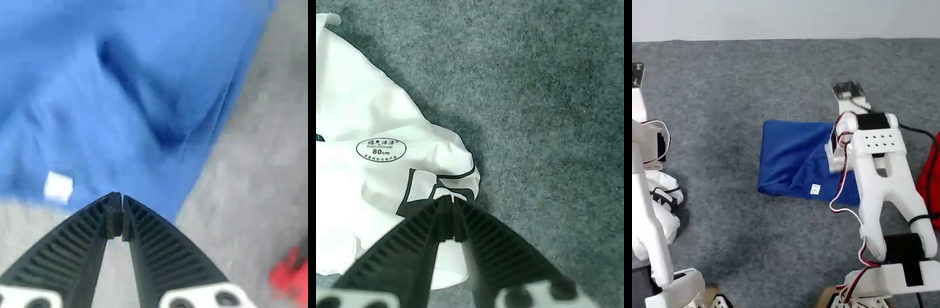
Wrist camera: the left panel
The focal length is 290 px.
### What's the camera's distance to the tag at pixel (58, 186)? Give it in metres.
Around 0.179 m.

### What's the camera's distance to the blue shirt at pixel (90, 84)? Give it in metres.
Around 0.157 m.

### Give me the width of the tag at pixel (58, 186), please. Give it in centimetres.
Around 1.7 cm.

